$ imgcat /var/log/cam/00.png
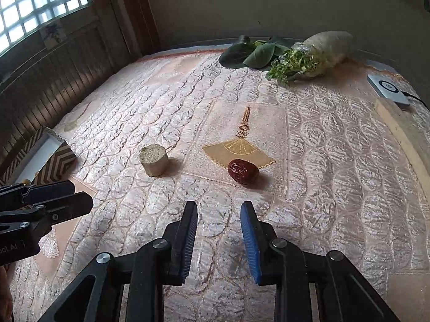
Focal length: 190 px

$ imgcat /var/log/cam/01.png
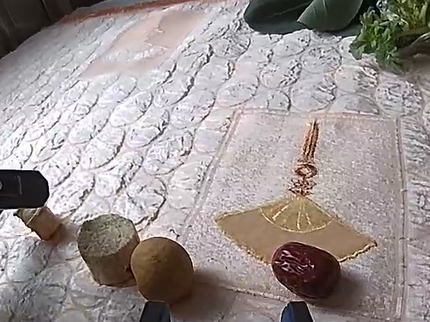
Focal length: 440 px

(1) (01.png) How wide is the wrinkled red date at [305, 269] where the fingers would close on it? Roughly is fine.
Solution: ~2 centimetres
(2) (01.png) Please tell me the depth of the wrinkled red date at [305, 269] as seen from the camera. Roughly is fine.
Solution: ~16 centimetres
